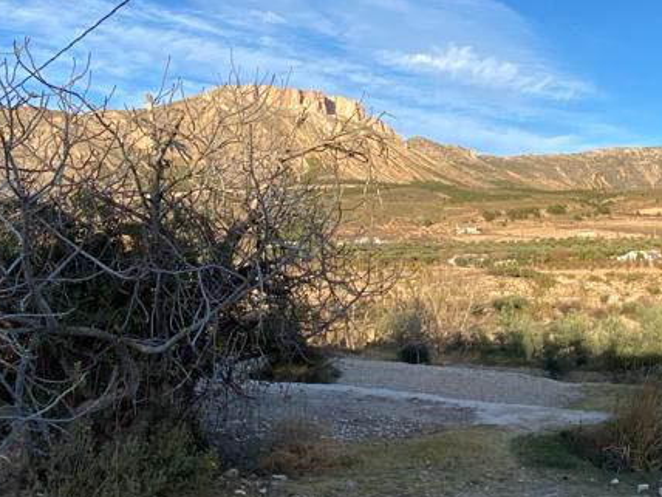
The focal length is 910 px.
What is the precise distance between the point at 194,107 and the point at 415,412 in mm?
6157

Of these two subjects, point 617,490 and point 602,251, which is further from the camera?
point 602,251

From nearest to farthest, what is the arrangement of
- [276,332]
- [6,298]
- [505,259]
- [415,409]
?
1. [6,298]
2. [276,332]
3. [415,409]
4. [505,259]

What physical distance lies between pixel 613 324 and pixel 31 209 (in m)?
17.8

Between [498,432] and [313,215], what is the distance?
14.3 feet

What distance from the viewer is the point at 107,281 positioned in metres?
7.21

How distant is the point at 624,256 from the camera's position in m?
44.0

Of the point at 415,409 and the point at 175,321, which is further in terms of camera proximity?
the point at 415,409

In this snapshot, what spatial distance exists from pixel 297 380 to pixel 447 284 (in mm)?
11637

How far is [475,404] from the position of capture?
42.2 feet

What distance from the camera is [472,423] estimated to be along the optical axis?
1126 cm

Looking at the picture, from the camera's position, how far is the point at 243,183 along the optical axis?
7.24m

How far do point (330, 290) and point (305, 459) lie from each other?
1.75 m

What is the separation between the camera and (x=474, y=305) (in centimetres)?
2463

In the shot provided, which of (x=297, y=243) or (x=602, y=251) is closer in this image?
(x=297, y=243)

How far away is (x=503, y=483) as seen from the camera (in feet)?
25.8

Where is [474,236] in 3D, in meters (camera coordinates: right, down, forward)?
(9.53, -0.81, 59.78)

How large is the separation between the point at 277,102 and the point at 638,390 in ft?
20.0

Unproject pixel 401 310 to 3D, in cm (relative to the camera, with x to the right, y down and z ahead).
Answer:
(170, 147, 2160)

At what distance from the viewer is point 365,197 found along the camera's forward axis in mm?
7744

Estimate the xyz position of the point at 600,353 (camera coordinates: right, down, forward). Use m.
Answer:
(5.83, 2.28, 19.26)

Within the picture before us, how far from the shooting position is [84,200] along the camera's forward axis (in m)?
6.90

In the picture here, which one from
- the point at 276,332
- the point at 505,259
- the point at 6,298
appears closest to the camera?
the point at 6,298
